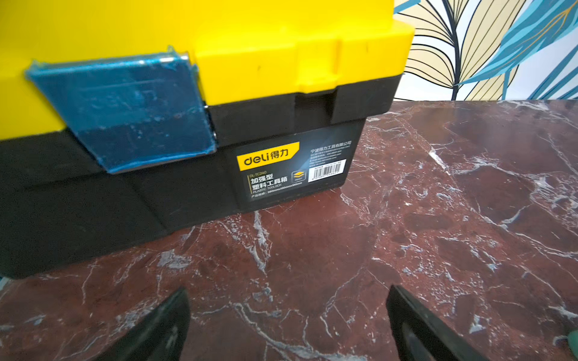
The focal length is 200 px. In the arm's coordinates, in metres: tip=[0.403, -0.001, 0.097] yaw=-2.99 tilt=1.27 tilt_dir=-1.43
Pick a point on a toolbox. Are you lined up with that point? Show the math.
Toolbox: pixel (183, 113)
Where the gripper would land, going straight down: (285, 335)
Offset right in the picture: about -0.061 m
Offset up in the picture: about 0.072 m
Picture right, in the arm's axes = (cos(yaw), sin(yaw)) = (cos(-2.99), sin(-2.99)) = (-0.989, -0.151)
Picture up, in the arm's axes = (-sin(yaw), cos(yaw)) = (0.151, -0.989)
Move = offset right * picture right + offset up * picture up = -0.061 * (-0.989, -0.151) + 0.072 * (0.151, -0.989) = (0.071, -0.062) m
Target = tip + move = (0.403, -0.001) + (0.071, -0.062) = (0.474, -0.063) m
Length of the move = sqrt(0.071^2 + (-0.062)^2) = 0.094 m
Lined up (within 0.02 m)? 0.094 >= 0.02, so no
